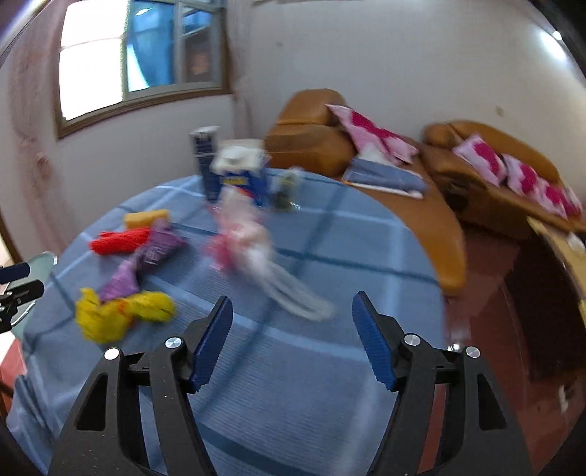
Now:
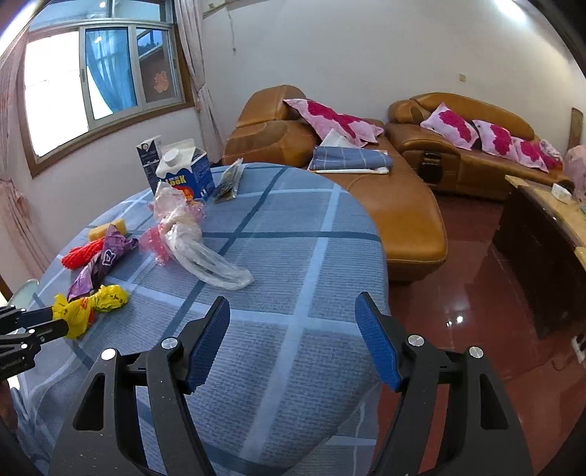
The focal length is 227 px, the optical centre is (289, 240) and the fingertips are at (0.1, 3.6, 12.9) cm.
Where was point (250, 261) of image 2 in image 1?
[324, 290]
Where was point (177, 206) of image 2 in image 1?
[248, 216]
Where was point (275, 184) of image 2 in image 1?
[335, 204]
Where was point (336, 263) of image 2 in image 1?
[408, 305]
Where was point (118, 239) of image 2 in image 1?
[167, 237]
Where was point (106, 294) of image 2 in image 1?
[157, 304]
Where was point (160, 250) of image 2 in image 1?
[224, 261]
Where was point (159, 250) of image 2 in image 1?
[223, 261]
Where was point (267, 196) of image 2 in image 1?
[330, 216]
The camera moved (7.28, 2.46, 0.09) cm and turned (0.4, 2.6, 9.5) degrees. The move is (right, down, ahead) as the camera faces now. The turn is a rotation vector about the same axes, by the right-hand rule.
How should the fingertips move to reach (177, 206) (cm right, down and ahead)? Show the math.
Match in image 1: (248, 216)
Lens distortion: too large to triangulate
Depth by eye ≈ 24.5 cm
Right of the camera ≈ -13.4 cm
Down from the camera ≈ -4.1 cm
From the fingertips = (right, down, depth) - fingertips = (-13.4, -4.1, 24.5) - (0.1, 3.6, 12.9) = (-13.5, -7.7, 11.6) cm
If I closed now, would that point be between the fingertips? no
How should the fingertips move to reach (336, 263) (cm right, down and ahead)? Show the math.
Match in image 1: (408, 305)
Lens distortion: too large to triangulate
Depth by eye ≈ 19.4 cm
Right of the camera = (x - centre x) · depth / focal length = (336 - 289) · 19.4 / 227 = 4.0 cm
Down from the camera = (y - centre y) · depth / focal length = (263 - 240) · 19.4 / 227 = 2.0 cm
From the fingertips = (right, down, depth) - fingertips = (4.0, 2.0, 19.4) - (0.1, 3.6, 12.9) = (3.9, -1.6, 6.5) cm
If I closed now, would that point be between the fingertips? no
